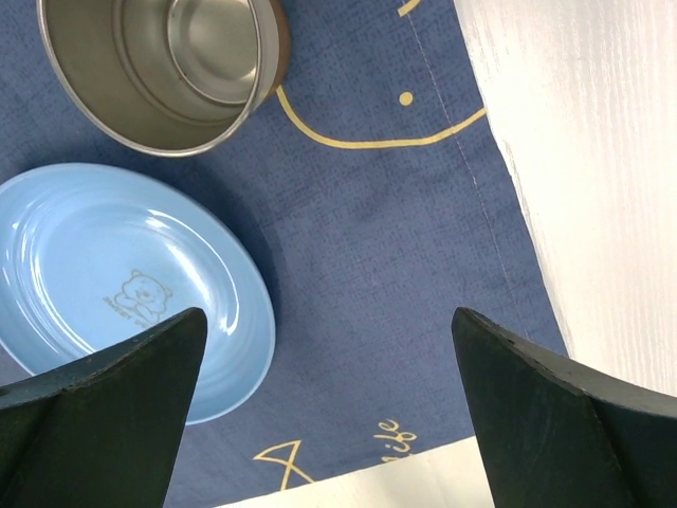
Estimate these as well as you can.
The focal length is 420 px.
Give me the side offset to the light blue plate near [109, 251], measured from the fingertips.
It comes to 14.6 cm left.
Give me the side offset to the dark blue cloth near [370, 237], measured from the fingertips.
It comes to 2.4 cm right.
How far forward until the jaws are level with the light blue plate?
Roughly 9.6 cm ahead of the tips.
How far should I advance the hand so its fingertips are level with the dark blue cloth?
I'd say 9.0 cm.
